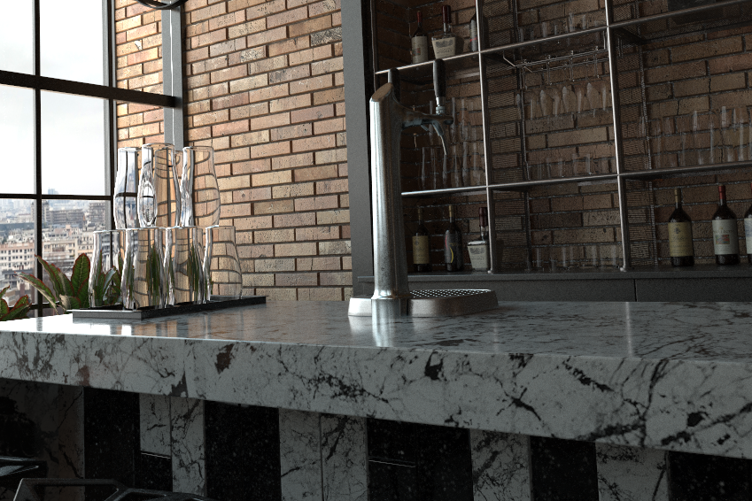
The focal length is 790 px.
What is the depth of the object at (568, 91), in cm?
316.1
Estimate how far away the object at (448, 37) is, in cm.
359.7
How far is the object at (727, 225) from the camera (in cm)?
292.5
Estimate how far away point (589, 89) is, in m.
3.25
